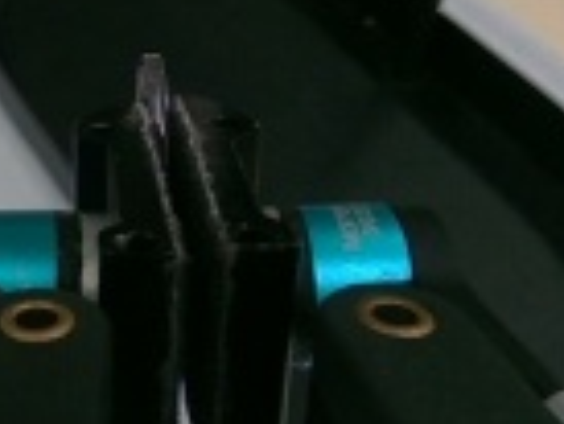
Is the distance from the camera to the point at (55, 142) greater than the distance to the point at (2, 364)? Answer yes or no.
Yes.
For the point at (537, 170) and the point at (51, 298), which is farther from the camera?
point at (537, 170)
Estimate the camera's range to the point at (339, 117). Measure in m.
0.353
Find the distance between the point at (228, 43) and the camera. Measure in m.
0.368
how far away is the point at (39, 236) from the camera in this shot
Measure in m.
0.087
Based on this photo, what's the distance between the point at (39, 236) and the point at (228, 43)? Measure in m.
0.290
